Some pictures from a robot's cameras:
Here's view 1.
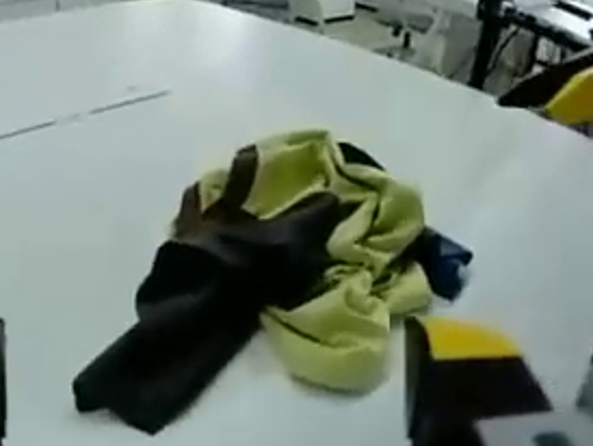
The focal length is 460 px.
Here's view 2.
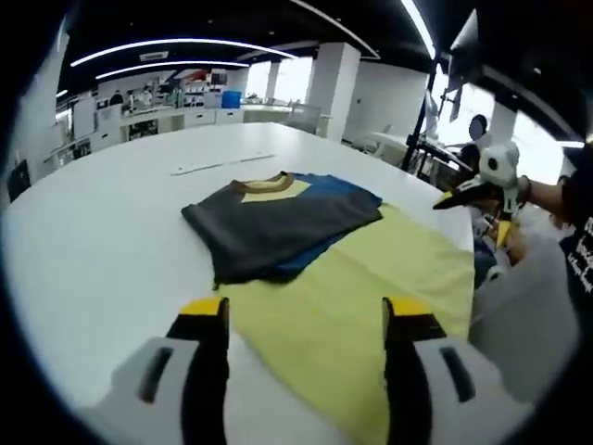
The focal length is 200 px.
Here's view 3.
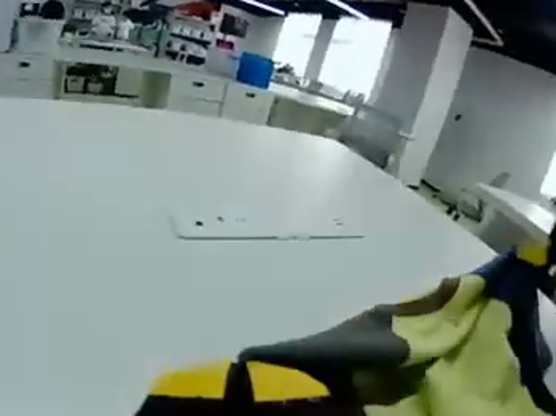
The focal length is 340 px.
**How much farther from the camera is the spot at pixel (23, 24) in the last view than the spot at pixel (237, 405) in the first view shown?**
1.113 m

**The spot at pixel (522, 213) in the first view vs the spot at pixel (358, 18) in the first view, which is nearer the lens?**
The spot at pixel (522, 213) in the first view

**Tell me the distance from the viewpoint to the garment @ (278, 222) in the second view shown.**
0.275 m

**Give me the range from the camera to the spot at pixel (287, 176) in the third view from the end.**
0.341 m

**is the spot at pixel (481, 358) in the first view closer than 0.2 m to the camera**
Yes

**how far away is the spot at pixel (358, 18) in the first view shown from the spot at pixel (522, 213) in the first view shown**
4.603 m

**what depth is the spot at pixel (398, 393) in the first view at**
0.264 m

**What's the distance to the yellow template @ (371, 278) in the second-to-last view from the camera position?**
0.221 m

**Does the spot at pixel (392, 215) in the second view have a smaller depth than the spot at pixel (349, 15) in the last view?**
Yes

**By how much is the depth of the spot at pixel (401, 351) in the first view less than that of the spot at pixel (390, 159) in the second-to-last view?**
2.259 m

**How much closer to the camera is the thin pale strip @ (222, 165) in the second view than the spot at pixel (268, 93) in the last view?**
1.988 m

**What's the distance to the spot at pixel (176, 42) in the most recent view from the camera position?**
4.929 m

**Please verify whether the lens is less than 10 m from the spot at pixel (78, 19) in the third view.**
Yes

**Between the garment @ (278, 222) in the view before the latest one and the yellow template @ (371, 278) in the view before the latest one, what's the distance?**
0.145 m

